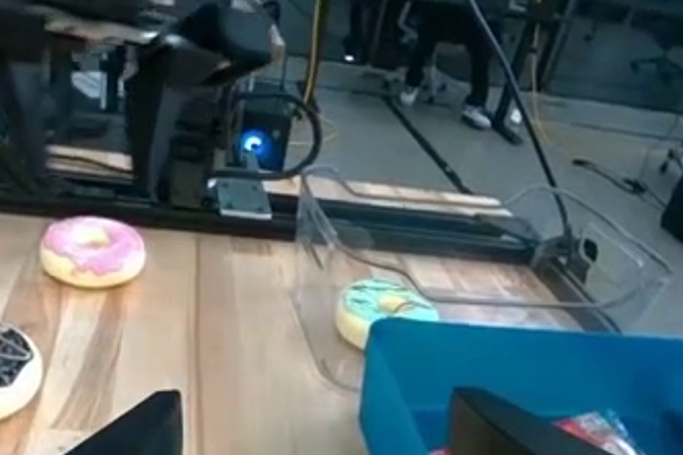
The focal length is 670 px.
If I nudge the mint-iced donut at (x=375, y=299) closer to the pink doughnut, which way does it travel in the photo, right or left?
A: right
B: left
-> B
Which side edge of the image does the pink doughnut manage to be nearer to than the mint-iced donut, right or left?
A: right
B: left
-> B
